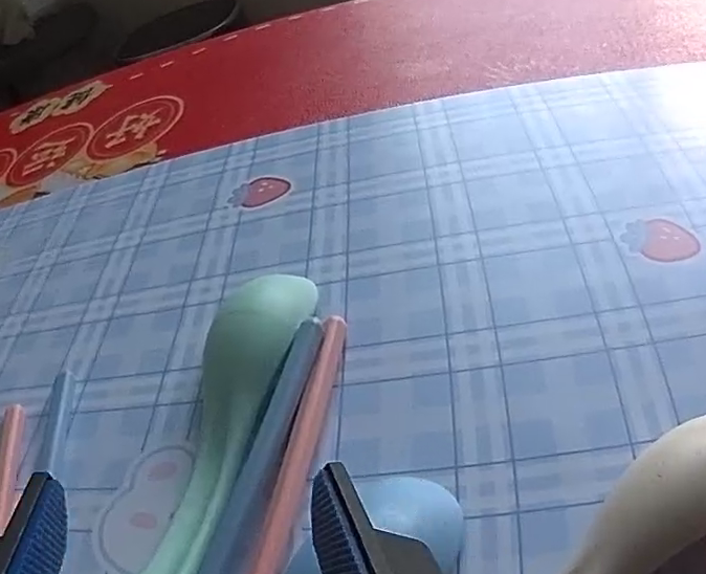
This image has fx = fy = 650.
<question>Say the depth of the surface at (326, 133). (Unit: inches) Round it. Answer in a sentence.</question>
<answer>The surface at (326, 133) sits about 13in away.</answer>
<question>Would you say the surface at (502, 497) is behind the surface at (459, 348), depth-wise, from the camera's view? Yes or no?</question>
<answer>No</answer>
<question>Assess if the surface at (681, 177) is at a larger distance from the camera than the surface at (156, 515). Yes or no?</question>
<answer>Yes</answer>
<question>Camera distance of the surface at (208, 344)? (Unit: inches) Round it. Answer in a sentence.</question>
<answer>It's about 8in away.</answer>
